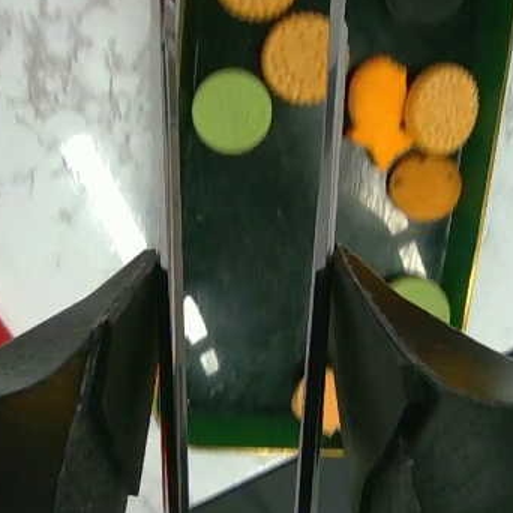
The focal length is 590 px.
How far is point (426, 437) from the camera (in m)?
0.065
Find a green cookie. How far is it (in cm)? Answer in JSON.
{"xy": [233, 101], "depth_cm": 32.4}
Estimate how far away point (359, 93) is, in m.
0.320
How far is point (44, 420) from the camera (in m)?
0.062
